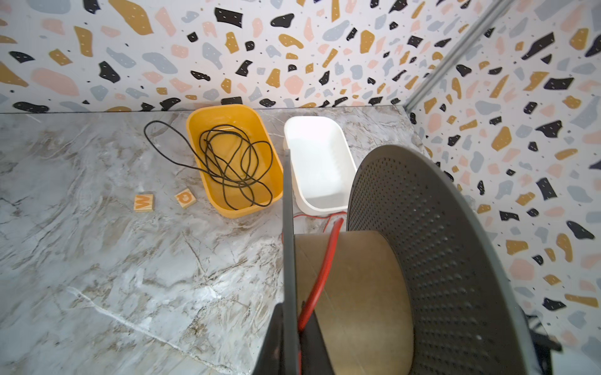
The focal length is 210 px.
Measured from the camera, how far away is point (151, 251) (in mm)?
392

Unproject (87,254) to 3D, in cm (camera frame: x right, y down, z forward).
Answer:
(-36.2, 9.1, 36.4)

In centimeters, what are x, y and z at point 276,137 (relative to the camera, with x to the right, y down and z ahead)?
(-5.5, -15.3, 57.2)

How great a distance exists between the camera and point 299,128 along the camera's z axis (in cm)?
55.8

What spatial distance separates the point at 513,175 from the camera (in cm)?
59.5

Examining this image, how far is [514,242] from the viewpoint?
61.4 cm

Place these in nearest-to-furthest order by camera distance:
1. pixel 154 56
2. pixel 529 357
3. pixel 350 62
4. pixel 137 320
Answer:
pixel 529 357 → pixel 137 320 → pixel 154 56 → pixel 350 62

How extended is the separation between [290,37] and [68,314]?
2.063ft

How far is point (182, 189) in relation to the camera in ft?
1.48

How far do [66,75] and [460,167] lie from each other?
1.04m

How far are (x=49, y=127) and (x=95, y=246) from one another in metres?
0.26

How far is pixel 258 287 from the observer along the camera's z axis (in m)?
0.42

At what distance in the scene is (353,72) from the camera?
617mm

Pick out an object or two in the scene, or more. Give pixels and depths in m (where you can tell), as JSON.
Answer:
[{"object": "coiled black wire", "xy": [234, 162]}, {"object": "yellow tub", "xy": [228, 116], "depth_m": 0.508}, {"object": "white tub", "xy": [318, 155], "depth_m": 0.584}]

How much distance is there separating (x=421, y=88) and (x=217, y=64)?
2.279 feet

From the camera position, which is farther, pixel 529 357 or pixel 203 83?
pixel 203 83

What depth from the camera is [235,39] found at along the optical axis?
441 millimetres

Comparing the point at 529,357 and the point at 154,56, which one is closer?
the point at 529,357
